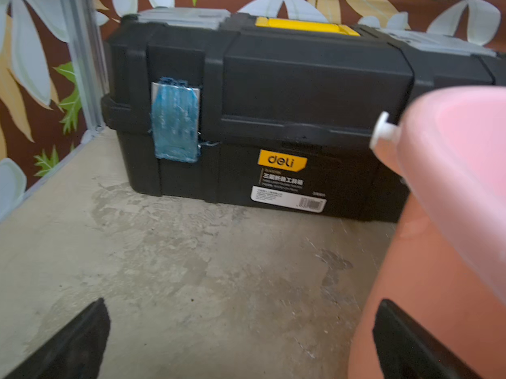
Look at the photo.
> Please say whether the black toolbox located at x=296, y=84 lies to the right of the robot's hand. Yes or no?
yes
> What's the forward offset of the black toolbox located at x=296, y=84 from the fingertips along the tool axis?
Around 7.4 in forward.
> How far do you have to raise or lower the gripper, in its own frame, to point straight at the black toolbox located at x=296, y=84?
Go 1.4 in up.
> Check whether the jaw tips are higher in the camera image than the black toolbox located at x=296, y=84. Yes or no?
No.
